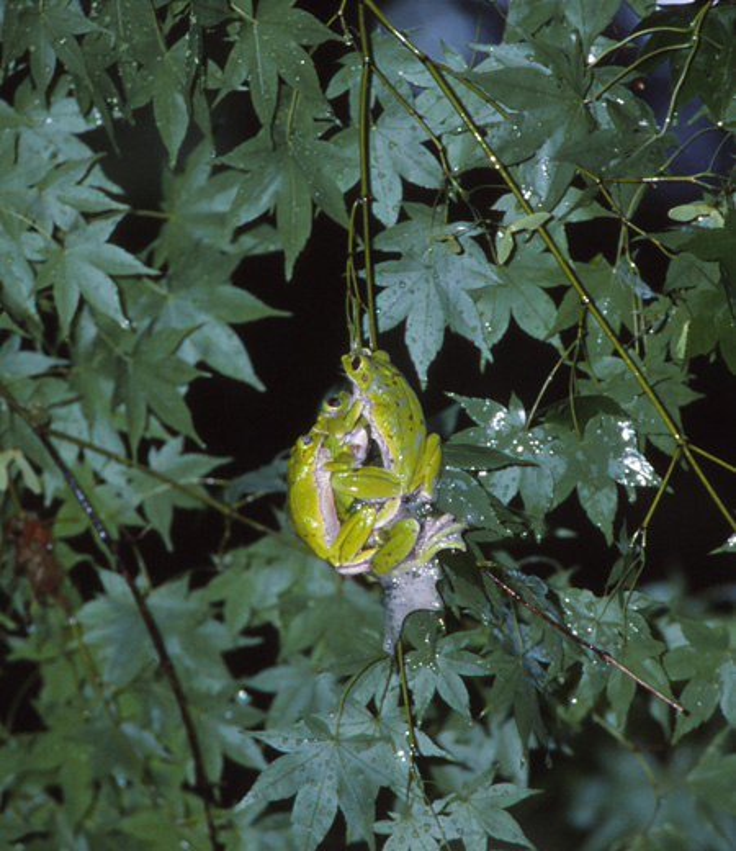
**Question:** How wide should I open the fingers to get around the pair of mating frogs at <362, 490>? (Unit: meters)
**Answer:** About 0.051 meters, judging by the image.

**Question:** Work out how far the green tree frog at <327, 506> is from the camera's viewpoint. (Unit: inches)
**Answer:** 16.0 inches, roughly.

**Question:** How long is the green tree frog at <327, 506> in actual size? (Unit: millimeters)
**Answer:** Somewhere around 58 millimeters.

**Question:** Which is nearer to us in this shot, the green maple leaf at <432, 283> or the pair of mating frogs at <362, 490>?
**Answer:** Going with the pair of mating frogs.

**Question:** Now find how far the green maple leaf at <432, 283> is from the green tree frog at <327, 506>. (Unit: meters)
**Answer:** Just about 0.128 meters.

